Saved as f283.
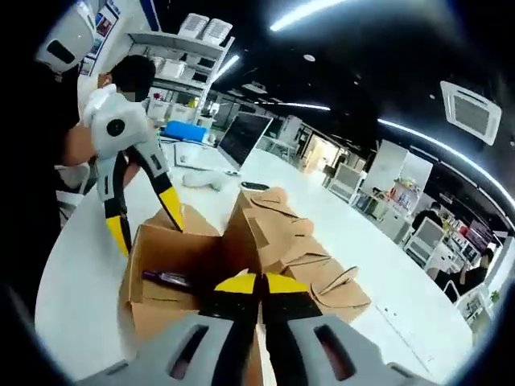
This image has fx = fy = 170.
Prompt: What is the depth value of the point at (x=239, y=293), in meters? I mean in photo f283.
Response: About 0.080 m from the camera.

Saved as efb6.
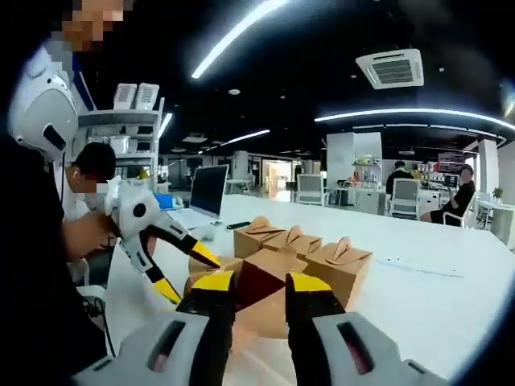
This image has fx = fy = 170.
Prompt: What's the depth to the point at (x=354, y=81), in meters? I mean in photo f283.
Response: That's 2.262 m.

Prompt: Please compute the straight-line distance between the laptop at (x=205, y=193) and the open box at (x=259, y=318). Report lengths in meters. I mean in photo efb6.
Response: It's about 0.754 m.

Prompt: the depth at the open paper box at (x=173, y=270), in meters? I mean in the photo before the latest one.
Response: It's roughly 0.169 m from the lens.

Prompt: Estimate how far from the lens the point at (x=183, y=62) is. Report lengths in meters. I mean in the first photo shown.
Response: Estimated at 1.490 m.

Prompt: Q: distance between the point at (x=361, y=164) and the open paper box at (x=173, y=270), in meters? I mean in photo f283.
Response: ~5.534 m

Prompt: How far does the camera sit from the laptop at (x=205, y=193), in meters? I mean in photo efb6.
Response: Close to 0.821 m.

